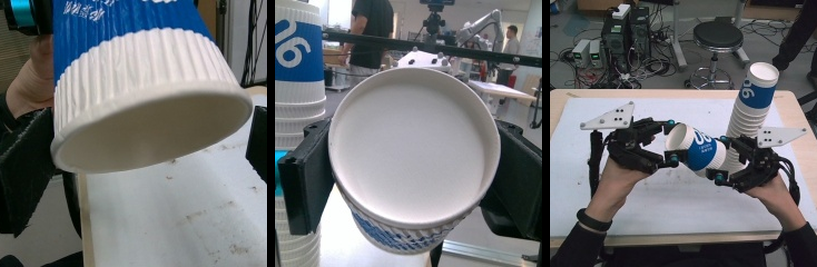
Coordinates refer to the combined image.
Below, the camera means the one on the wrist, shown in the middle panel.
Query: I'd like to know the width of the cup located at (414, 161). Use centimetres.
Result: Close to 6.6 centimetres.
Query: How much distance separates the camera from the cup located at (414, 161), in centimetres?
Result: I'd estimate 9.4 centimetres.
